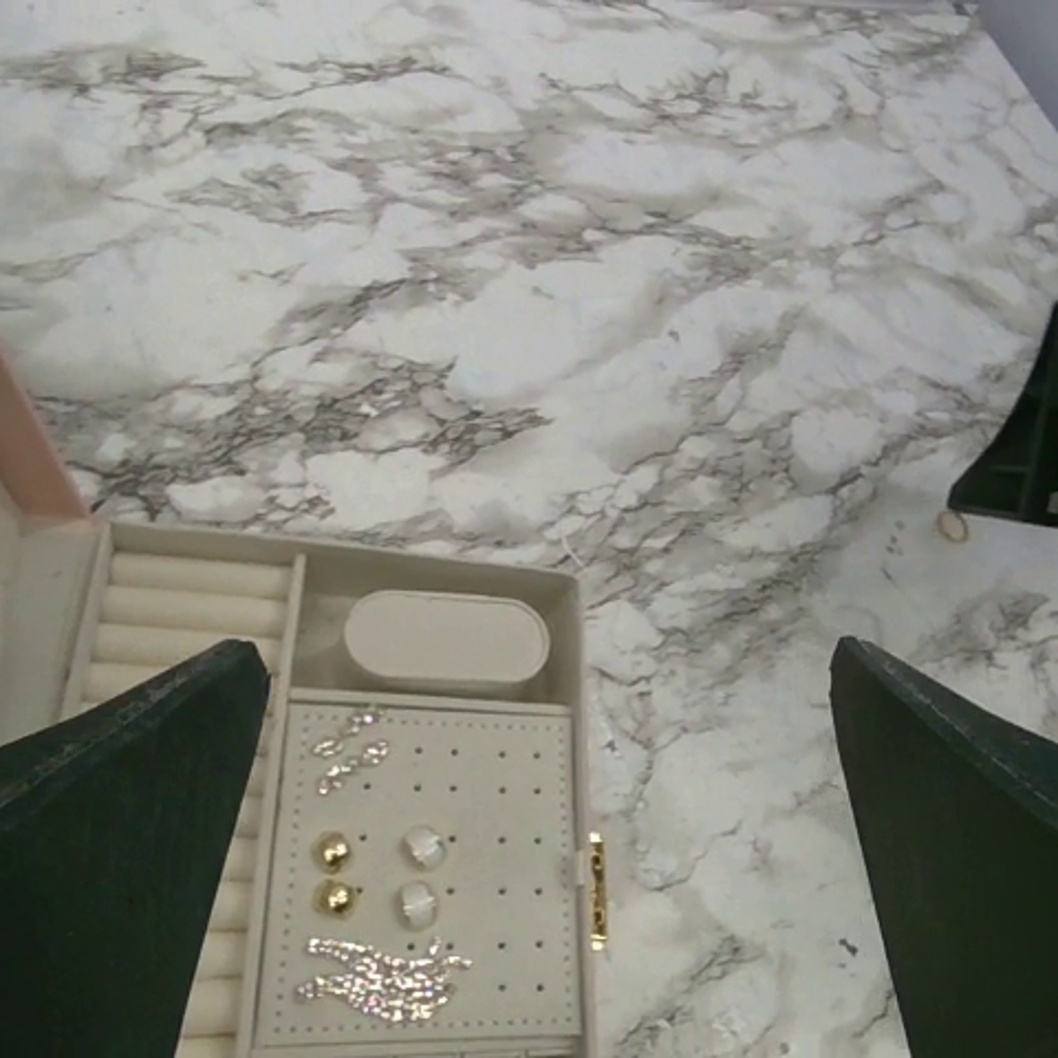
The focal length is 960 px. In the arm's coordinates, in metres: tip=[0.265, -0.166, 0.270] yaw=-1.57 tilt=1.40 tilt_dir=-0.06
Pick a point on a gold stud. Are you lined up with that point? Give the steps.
Gold stud: at (331, 847)
Where the gripper would land if lowered straight down: (375, 871)
Error right in the picture: about -0.014 m
Error up in the picture: about 0.006 m
Picture right, in the arm's axes = (cos(yaw), sin(yaw)) = (cos(-1.57), sin(-1.57)) = (0.001, -1.000)
Picture up, in the arm's axes = (-sin(yaw), cos(yaw)) = (1.000, 0.001)
Move = error right * picture right + error up * picture up = -0.014 * (0.001, -1.000) + 0.006 * (1.000, 0.001) = (0.006, 0.014) m
Target = tip + move = (0.265, -0.166) + (0.006, 0.014) = (0.271, -0.152) m
Distance to move = sqrt(0.006^2 + 0.014^2) = 0.015 m
Lined up (within 0.02 m)? 0.015 < 0.02, so yes
